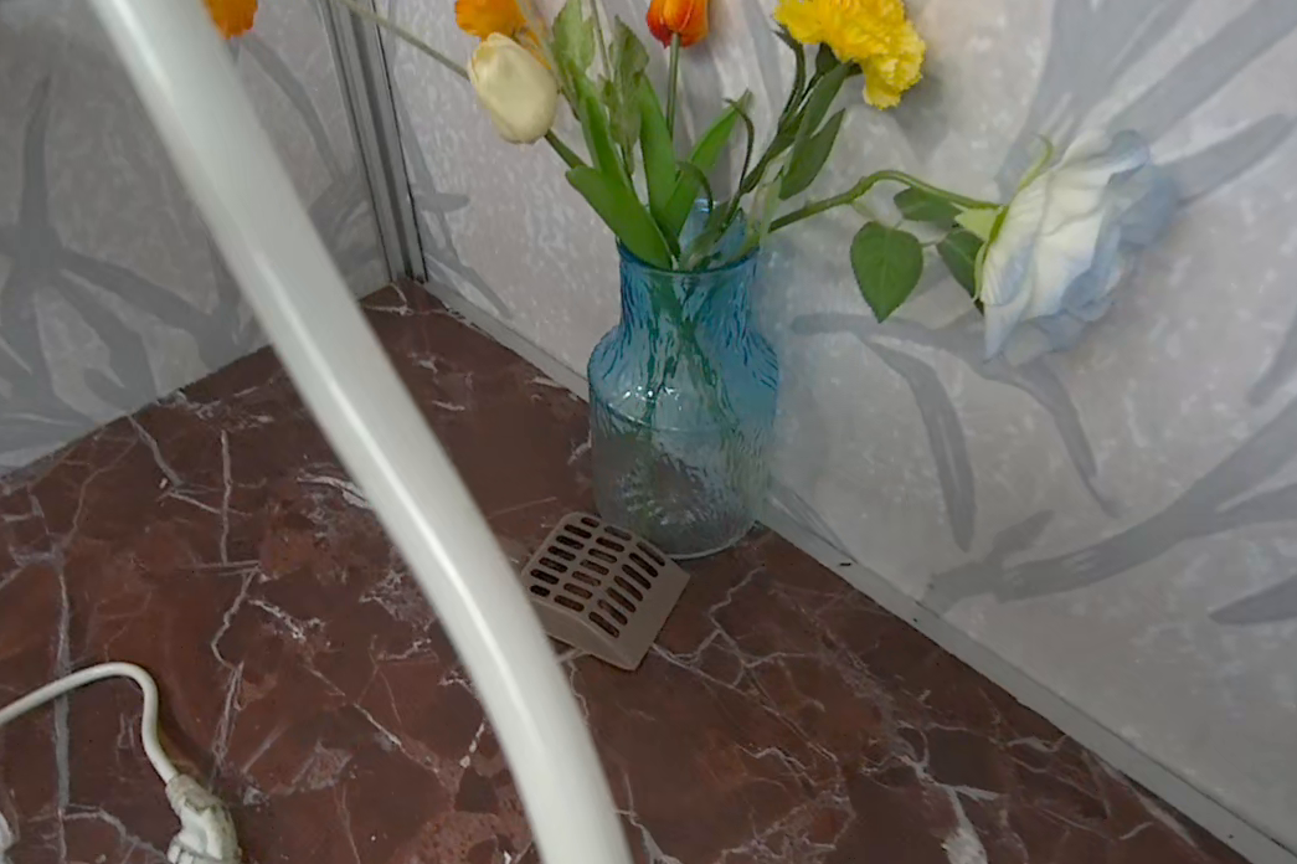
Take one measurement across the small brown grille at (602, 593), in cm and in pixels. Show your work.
True size ≈ 9.8 cm
Edge pixels: (531, 552), (661, 628)
Size in the image = sqrt((661 - 531)^2 + (628 - 552)^2) = 151 px
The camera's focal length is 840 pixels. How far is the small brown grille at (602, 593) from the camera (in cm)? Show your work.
Distance = focal length * true size / size in the image = 840 * 9.8 / 151 = 54.5 cm
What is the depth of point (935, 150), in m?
0.42
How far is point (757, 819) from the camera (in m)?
0.46
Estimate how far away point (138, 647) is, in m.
0.54
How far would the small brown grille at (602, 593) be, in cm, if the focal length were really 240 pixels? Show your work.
Distance = focal length * true size / size in the image = 240 * 9.8 / 151 = 15.6 cm
